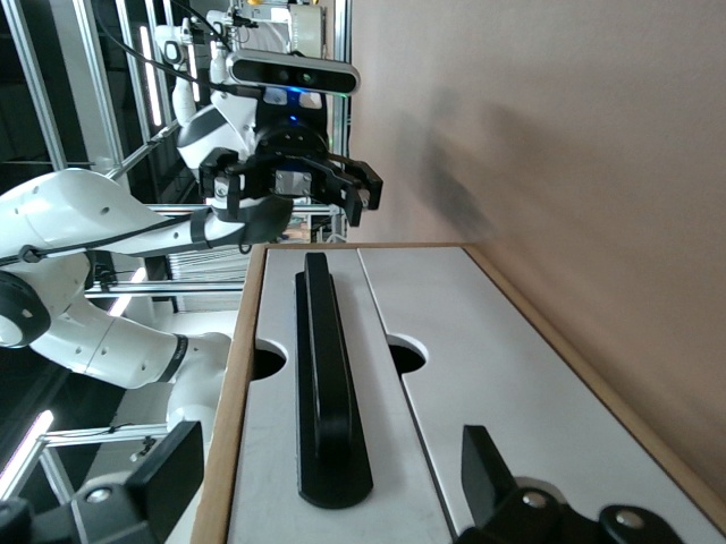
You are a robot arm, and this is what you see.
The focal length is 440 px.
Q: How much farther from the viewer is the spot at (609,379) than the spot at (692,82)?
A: 2.0 inches
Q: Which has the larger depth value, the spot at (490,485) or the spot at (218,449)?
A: the spot at (218,449)
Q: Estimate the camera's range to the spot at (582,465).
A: 7.1 inches
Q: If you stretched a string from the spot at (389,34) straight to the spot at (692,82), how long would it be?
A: 25.9 inches
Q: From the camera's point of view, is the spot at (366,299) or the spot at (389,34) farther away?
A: the spot at (389,34)
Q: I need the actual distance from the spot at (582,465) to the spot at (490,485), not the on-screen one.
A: 3.6 inches
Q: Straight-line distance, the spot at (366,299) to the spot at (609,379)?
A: 6.1 inches
